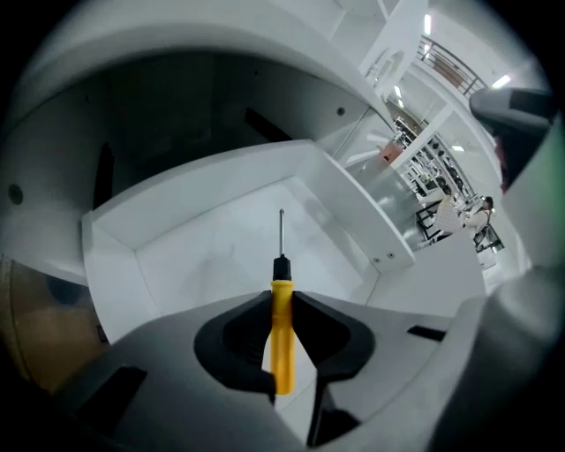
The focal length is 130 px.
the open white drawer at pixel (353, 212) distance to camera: 23 centimetres.
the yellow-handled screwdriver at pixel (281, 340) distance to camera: 9 centimetres.
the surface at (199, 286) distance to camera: 14 centimetres.
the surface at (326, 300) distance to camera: 9 centimetres.
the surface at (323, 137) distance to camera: 22 centimetres.
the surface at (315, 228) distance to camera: 23 centimetres.
